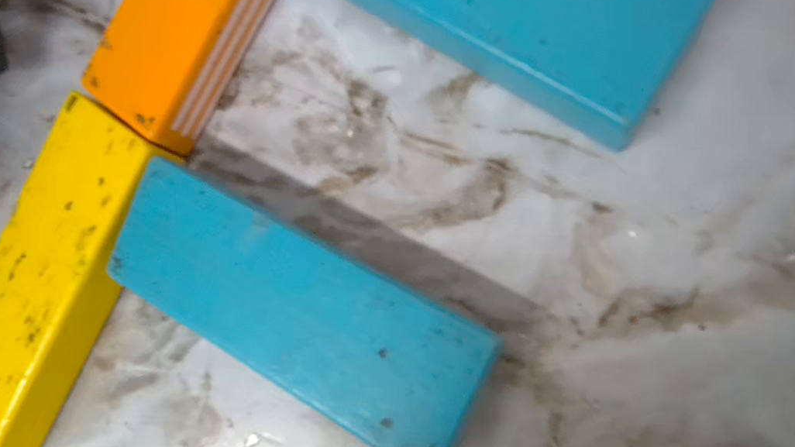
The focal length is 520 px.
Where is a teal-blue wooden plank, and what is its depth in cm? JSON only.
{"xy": [389, 362], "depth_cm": 10.2}
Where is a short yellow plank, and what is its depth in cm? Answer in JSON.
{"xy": [43, 300], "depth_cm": 12.8}
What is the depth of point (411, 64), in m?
0.120
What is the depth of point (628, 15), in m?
0.093
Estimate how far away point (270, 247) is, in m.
0.111
